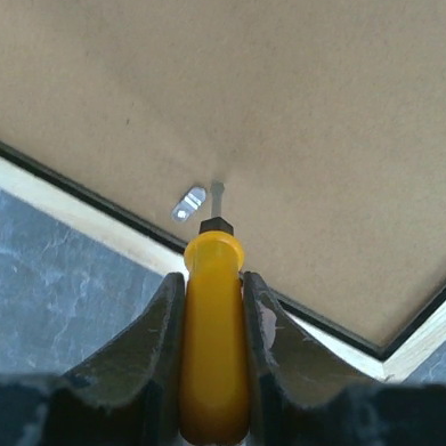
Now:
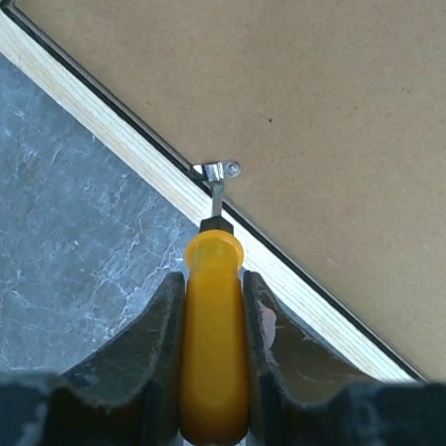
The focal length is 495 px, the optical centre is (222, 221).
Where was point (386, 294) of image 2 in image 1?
[199, 111]
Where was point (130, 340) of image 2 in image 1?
on the gripper
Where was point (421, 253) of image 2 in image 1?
[215, 52]
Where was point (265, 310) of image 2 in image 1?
on the gripper
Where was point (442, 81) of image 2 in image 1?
out of view
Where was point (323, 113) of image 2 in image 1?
out of view
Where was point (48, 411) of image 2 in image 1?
on the gripper
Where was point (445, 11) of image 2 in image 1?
out of view
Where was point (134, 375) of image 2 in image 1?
on the gripper
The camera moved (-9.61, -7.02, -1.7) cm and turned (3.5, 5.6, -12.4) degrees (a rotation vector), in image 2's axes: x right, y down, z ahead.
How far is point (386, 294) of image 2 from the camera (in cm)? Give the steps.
Same point in image 1: (199, 111)
Lens distortion: small
With the camera's turn undone = (199, 111) rotated by (-3.5, -5.6, 12.4) degrees = (172, 134)
Shift in x = 172 − 386 = -214 px
Pixels from centre = 172 − 222 = -50 px
Depth = (focal length × move right − pixels from centre × move ahead) / shift = (495 × (-9.61) − (-50) × (-1.7)) / (-214) = (-4756.95 − 85) / (-214) = -4841.95 / (-214) = 22.6 cm
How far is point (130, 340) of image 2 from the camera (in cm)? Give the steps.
Same point in image 1: it moves with the camera, so can't triangulate
Estimated depth ≈ 9.1 cm
